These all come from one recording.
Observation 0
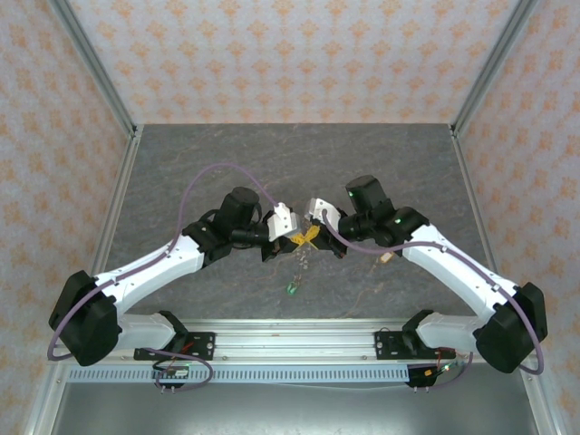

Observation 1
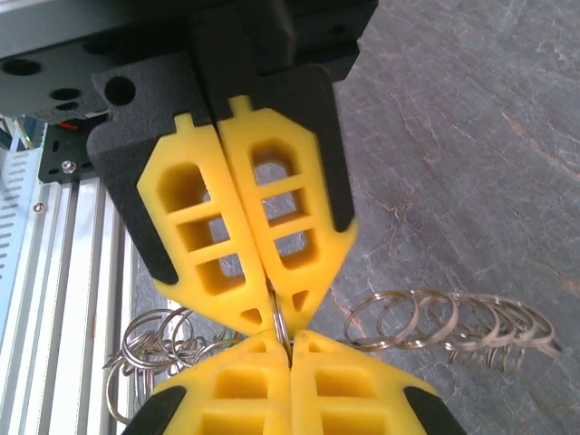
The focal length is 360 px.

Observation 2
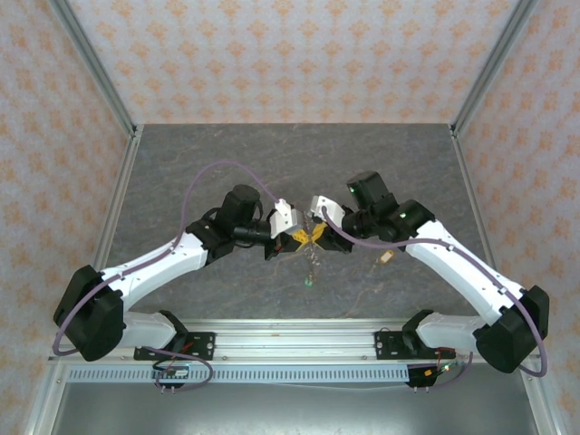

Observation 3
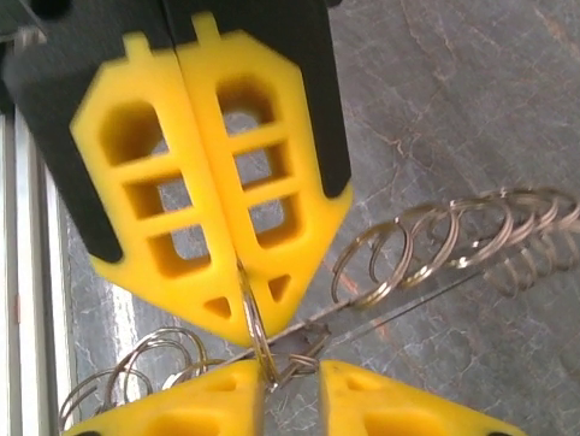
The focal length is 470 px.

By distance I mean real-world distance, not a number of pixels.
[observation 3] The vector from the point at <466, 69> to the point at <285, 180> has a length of 31.6 cm.
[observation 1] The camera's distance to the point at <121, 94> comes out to 7.7 cm.
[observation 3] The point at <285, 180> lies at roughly 8.8 cm from the camera.
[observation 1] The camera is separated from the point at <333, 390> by 7.3 cm.
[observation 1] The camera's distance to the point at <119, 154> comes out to 7.6 cm.
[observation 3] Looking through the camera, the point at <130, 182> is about 8.1 cm away.
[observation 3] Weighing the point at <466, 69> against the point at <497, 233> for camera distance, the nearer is the point at <497, 233>.
